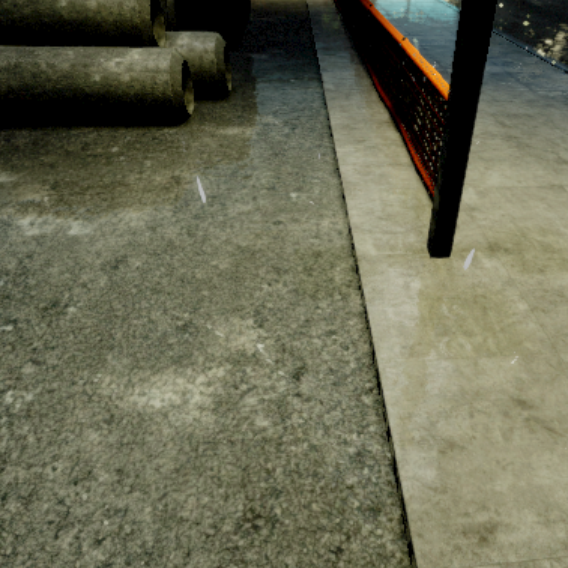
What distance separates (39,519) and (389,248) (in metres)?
3.00

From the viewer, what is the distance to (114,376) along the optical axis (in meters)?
3.43

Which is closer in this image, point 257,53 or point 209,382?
point 209,382

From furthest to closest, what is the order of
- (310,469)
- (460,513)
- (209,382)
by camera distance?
(209,382), (310,469), (460,513)

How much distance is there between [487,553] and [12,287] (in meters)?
3.93

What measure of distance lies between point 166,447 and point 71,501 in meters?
0.50

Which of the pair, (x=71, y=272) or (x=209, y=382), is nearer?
(x=209, y=382)

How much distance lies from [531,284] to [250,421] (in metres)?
2.43

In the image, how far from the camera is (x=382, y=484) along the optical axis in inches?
104

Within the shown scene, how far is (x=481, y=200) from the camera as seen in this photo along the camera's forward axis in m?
4.80

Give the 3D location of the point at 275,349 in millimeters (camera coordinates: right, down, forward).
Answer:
(-37, 460, 3511)

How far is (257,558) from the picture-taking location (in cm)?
243

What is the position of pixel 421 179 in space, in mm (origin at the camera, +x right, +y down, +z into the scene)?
(1549, -1172, 5159)

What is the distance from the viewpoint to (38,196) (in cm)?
555

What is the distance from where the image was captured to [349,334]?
11.7ft

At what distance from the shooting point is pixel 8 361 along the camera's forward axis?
361 cm

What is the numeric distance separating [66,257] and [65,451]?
2.08 metres

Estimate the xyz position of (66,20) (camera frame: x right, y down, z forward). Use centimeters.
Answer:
(-285, -356, 681)

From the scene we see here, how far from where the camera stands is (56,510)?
8.97 ft

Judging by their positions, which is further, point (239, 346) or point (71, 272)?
point (71, 272)

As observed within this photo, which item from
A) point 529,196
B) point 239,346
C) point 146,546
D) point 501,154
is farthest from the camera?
point 501,154

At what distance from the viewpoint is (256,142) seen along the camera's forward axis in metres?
6.62

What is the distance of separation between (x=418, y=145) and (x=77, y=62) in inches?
184
